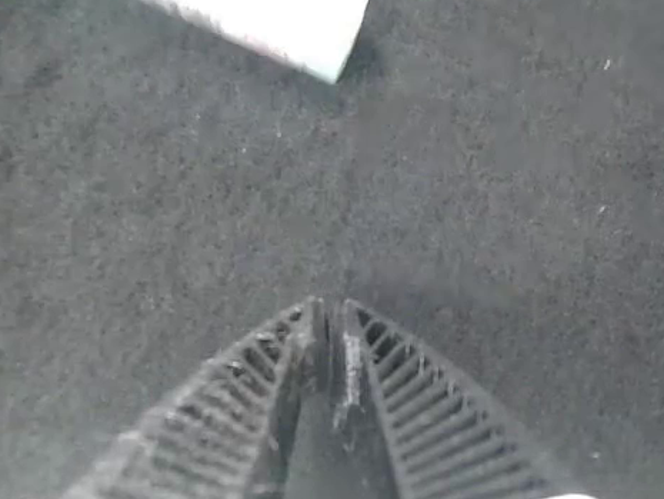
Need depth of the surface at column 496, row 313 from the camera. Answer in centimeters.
The range from the camera to the surface at column 496, row 313 is 14.4 cm.

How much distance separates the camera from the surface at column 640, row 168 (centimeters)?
The depth of the surface at column 640, row 168 is 14.9 cm.

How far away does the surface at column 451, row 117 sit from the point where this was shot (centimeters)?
The surface at column 451, row 117 sits 15.0 cm from the camera.

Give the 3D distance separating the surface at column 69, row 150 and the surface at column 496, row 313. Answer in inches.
The real-world distance between the surface at column 69, row 150 and the surface at column 496, row 313 is approximately 4.0 in.

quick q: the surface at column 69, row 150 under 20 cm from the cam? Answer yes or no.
yes

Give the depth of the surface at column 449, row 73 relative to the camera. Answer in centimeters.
From the lens, the surface at column 449, row 73 is about 15.1 cm away.

